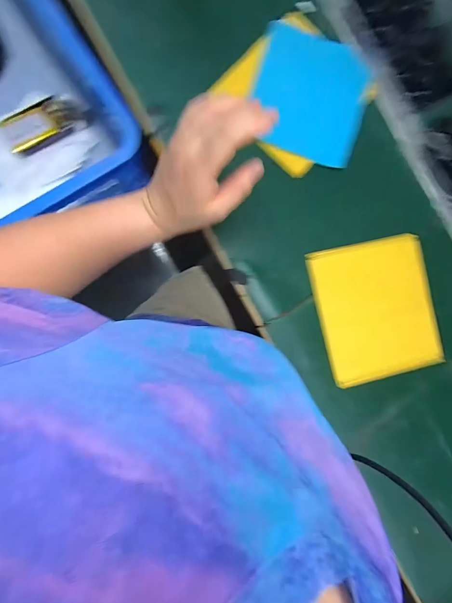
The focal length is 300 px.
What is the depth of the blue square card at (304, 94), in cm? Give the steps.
Edge pixels: (327, 39), (289, 152)
Actual size ≈ 15.9 cm
Size in pixels = √((327 - 289)² + (152 - 39)²) = 119 px
Distance from the camera = focal length × actual size / size in pixels = 300 × 15.9 / 119 = 40.1 cm
